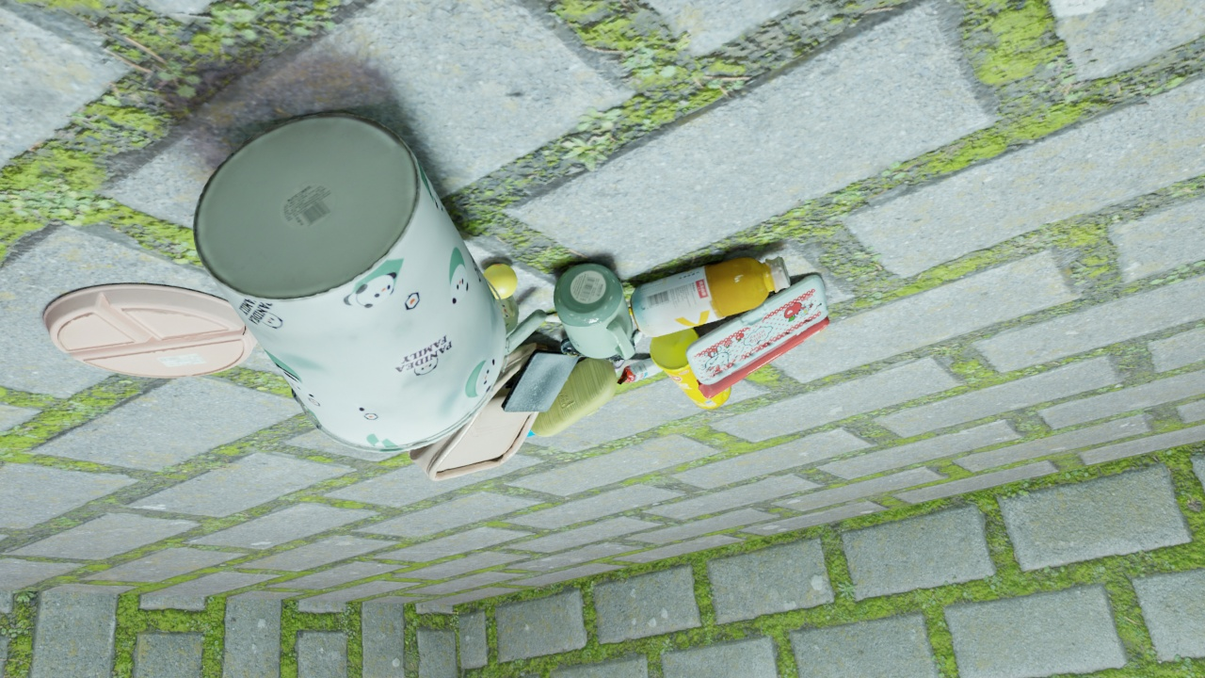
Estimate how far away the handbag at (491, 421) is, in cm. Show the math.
Edges: (417, 464), (537, 346)
Actual span across the view ≈ 24.1 cm
Span in pixels = sqrt((537 - 417)^2 + (464 - 346)^2) = 168 px
Focal length ≈ 860 px
Distance = focal length * actual span / span in pixels = 860 * 24.1 / 168 = 123.4 cm
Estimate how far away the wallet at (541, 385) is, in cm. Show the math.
Edges: (503, 409), (579, 357)
Actual span across the view ≈ 12.8 cm
Span in pixels = sqrt((579 - 503)^2 + (409 - 357)^2) = 92 px
Distance = focal length * actual span / span in pixels = 860 * 12.8 / 92 = 119.7 cm
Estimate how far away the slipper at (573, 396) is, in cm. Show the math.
Edges: (606, 360), (548, 436)
Actual span across the view ≈ 14.6 cm
Span in pixels = sqrt((606 - 548)^2 + (436 - 360)^2) = 96 px
Distance = focal length * actual span / span in pixels = 860 * 14.6 / 96 = 130.8 cm
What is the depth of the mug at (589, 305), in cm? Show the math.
Edges: (594, 263), (594, 358)
Actual span across the view ≈ 11.3 cm
Span in pixels = 358 - 263 = 95 px
Distance = focal length * actual span / span in pixels = 860 * 11.3 / 95 = 102.3 cm
